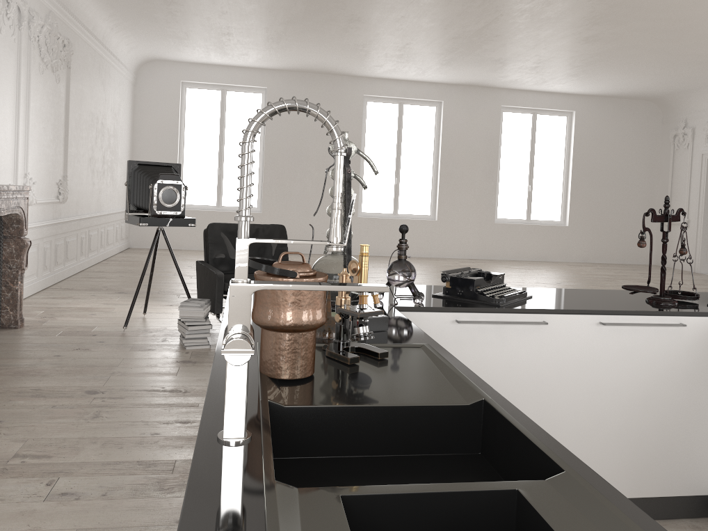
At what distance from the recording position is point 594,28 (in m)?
8.49

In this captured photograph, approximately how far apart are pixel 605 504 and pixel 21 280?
5556 millimetres

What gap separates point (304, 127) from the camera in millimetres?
12801

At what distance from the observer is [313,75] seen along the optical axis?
12.7 meters

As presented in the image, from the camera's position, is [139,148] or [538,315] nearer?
[538,315]

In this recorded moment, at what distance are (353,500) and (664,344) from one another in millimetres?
2118

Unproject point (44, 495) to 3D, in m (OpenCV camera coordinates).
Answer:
(-1.28, 0.95, 2.63)

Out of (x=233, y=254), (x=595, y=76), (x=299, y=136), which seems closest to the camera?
(x=233, y=254)

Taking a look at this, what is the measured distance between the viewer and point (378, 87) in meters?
13.0

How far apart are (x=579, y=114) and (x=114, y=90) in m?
9.89

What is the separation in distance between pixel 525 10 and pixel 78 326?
255 inches

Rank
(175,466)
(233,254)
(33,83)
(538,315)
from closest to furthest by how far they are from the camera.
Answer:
(538,315)
(175,466)
(233,254)
(33,83)

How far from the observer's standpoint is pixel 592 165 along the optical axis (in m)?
14.0

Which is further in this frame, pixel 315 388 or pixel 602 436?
pixel 602 436

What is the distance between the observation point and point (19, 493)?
2638 millimetres

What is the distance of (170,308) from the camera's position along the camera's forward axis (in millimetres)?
6588

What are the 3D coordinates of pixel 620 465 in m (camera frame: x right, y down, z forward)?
(1.10, 0.82, 2.62)

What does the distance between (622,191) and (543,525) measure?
1475 cm

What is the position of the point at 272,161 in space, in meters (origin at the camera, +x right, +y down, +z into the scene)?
(-1.70, -2.18, 12.78)

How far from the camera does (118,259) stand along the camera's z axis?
34.4 feet

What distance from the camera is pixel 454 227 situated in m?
13.6

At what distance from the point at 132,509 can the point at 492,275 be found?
1.79m

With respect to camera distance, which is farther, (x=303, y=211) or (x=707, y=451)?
(x=303, y=211)
